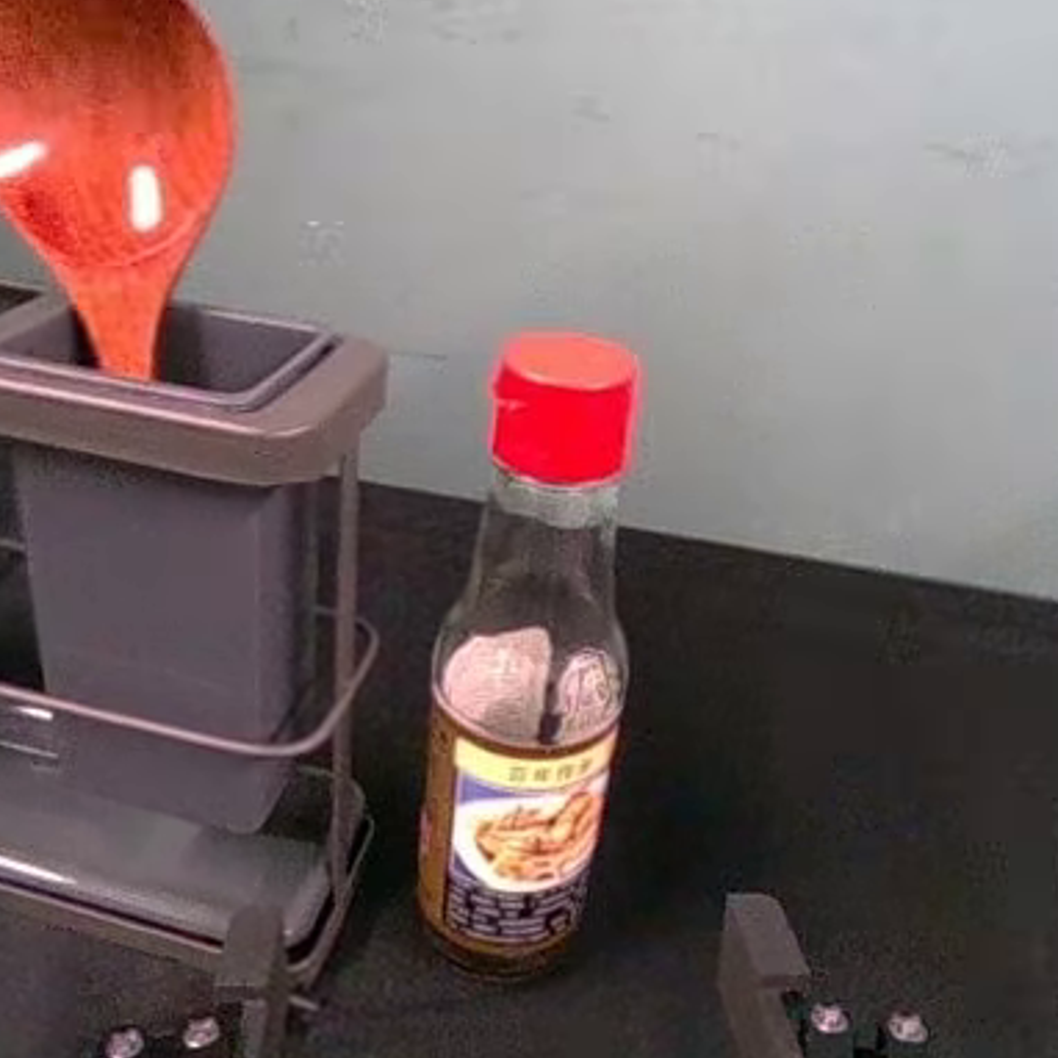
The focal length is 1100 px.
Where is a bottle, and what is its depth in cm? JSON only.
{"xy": [533, 657], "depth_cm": 23.9}
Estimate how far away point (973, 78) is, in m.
0.647
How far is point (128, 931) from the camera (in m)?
0.287
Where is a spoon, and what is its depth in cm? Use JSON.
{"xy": [95, 101], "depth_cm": 24.2}
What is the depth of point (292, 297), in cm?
82.2
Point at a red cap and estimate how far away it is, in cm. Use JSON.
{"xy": [563, 386], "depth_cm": 21.2}
